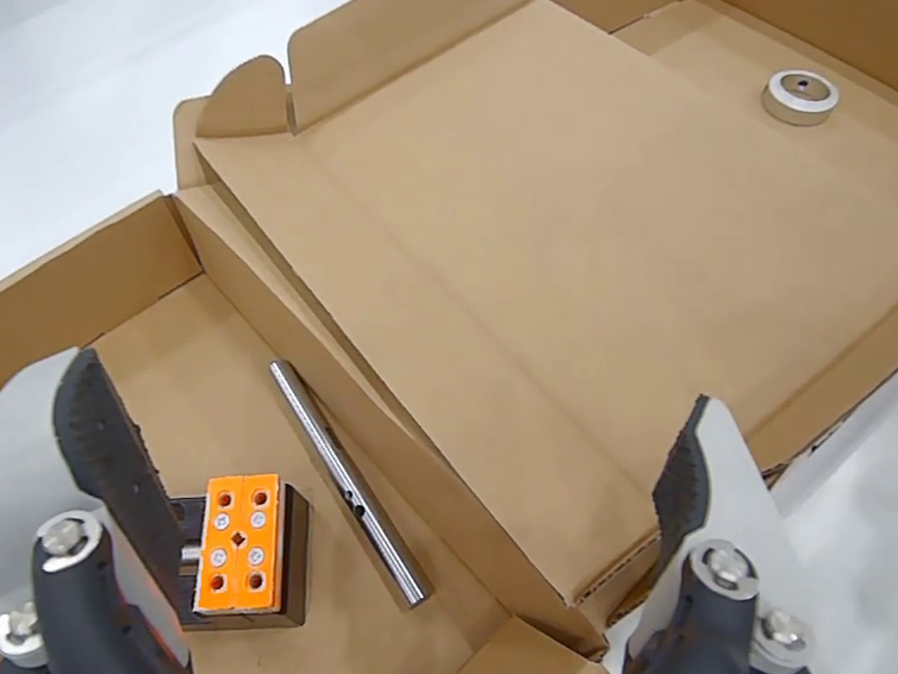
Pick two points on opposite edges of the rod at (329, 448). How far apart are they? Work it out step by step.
Physical size ≈ 15.2 cm
Edge pixels: (276, 360), (422, 603)
Size in the image = √((422 - 276)² + (603 - 360)²) = 283 px
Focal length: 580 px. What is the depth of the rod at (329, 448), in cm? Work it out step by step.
Depth = focal length · physical size / size in the image = 580 · 15.2 / 283 = 31.2 cm
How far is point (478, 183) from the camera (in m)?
0.32
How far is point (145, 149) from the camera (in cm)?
153.9
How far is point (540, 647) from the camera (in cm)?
21.7
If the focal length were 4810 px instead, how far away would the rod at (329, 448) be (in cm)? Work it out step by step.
Depth = focal length · physical size / size in the image = 4810 · 15.2 / 283 = 258.3 cm
